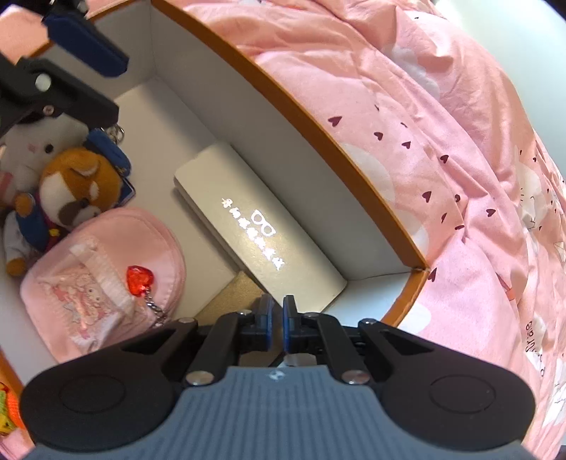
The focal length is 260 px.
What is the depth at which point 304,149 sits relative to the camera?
0.459 ft

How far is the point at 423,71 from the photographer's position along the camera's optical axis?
1.007 feet

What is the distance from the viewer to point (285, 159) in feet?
0.532

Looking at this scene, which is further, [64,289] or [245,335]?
[64,289]

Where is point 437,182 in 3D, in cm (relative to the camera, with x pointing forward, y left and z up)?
(23.0, -16.0, 5.6)

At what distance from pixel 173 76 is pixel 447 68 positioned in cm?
37.7

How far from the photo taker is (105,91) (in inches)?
7.26

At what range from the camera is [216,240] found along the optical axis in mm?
202

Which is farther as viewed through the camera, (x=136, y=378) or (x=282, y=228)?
(x=282, y=228)

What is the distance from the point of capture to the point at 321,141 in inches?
4.97

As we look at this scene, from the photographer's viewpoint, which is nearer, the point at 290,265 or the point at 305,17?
the point at 290,265

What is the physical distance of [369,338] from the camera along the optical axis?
0.241ft

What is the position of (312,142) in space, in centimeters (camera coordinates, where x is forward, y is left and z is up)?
(13.1, -1.7, 5.0)

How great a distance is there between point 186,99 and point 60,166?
130mm

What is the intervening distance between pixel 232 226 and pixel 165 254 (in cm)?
5.3

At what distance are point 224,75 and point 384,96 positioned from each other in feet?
0.752

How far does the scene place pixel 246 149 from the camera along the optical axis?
0.634 ft

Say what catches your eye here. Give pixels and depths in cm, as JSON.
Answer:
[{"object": "red heart charm", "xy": [139, 280], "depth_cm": 14.0}, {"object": "pink pouch", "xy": [106, 276], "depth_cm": 12.9}]
